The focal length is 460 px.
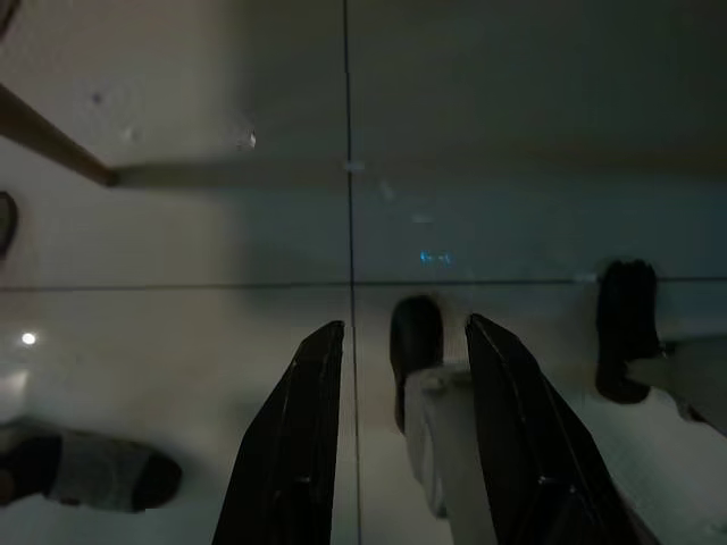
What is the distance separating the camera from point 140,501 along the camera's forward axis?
63.0 cm

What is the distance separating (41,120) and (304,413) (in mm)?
498

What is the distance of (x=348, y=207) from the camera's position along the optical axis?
24.28 inches

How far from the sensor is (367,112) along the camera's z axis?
23.94 inches

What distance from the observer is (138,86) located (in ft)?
2.014

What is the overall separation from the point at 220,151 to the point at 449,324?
38.8cm

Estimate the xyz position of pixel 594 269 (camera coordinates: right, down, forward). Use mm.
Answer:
(311, 1, 628)

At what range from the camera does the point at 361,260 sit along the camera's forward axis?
0.621 m

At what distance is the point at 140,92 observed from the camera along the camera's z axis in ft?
2.015

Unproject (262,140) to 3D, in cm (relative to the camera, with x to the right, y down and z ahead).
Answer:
(-14.1, -17.3, 61.5)

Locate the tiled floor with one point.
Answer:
(511, 172)

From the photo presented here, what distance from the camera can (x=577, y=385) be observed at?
0.641 metres

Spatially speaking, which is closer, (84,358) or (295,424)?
(295,424)

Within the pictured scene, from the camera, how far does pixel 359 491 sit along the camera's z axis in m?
0.655

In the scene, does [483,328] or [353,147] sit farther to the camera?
[353,147]

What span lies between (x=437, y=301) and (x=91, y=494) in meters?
0.533

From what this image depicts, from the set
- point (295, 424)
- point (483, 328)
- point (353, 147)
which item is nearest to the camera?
point (295, 424)

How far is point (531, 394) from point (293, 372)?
0.146 feet
